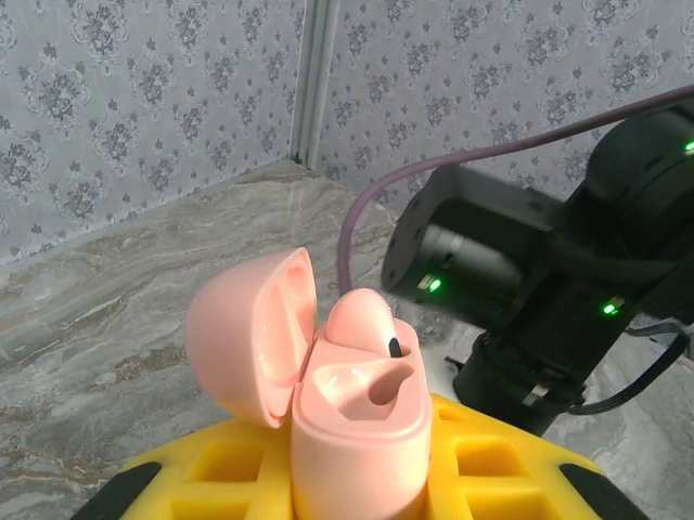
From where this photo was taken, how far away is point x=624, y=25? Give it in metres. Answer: 0.511 metres
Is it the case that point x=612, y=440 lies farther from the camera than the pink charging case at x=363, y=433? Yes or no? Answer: yes
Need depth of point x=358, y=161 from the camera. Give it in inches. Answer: 32.3 inches
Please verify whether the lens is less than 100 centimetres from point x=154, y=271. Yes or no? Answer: yes
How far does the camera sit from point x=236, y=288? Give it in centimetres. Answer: 6.1 centimetres
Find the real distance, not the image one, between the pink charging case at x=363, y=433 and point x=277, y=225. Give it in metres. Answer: 0.589 metres
